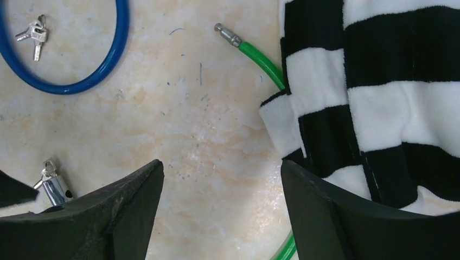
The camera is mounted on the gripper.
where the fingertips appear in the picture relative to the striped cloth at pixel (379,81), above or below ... below
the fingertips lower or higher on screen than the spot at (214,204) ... higher
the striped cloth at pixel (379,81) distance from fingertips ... 0.15 meters
